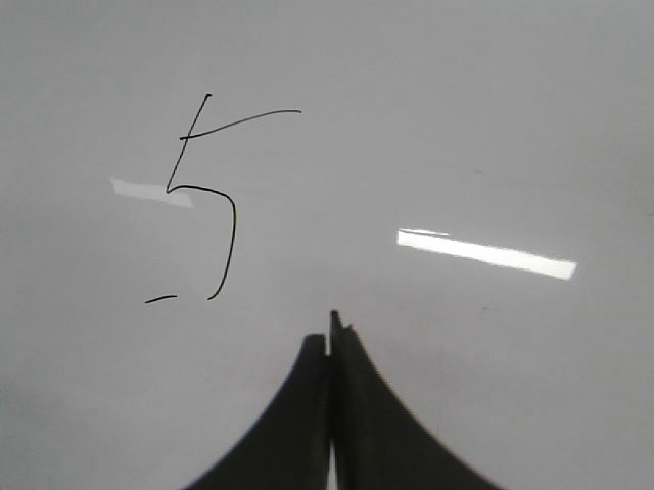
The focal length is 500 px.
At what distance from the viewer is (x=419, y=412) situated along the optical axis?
0.38 meters

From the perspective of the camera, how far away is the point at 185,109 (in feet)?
1.42

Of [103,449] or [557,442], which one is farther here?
[103,449]

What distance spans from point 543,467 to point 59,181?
455mm

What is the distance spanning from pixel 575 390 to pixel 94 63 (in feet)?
1.55

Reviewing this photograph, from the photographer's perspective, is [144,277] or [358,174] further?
[144,277]

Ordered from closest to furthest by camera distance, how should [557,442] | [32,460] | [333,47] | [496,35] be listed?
[557,442] → [496,35] → [333,47] → [32,460]

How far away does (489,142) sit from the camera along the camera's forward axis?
377 millimetres

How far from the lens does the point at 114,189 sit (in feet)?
1.46

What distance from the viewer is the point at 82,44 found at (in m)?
0.46

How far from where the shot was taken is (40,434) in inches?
17.43

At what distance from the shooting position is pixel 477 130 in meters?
0.38

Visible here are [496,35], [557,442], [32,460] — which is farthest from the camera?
[32,460]

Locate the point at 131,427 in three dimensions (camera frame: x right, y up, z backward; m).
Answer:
(-0.161, -0.162, -0.425)

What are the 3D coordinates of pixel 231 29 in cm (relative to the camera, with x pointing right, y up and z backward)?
(-7.8, 17.2, -42.7)

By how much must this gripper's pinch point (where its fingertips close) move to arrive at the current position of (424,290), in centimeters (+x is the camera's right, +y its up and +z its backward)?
(7.3, -1.1, -26.4)

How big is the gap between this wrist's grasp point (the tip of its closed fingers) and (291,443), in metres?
0.05

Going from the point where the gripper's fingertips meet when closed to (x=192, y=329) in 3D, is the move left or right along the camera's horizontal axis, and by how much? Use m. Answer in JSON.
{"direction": "left", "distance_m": 0.112}

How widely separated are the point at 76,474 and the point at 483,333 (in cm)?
36.0

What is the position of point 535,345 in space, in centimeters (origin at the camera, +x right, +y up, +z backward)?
(15.1, -8.0, -36.1)

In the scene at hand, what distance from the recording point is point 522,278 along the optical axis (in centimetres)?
36.6

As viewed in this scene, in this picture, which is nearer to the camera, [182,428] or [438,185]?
[438,185]

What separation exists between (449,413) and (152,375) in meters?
0.24

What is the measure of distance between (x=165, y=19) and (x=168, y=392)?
319 mm

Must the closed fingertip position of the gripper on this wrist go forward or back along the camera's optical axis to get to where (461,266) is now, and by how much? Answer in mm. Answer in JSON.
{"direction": "forward", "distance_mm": 259}

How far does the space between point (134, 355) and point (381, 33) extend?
0.33 meters

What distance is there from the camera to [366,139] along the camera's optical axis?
0.40 meters
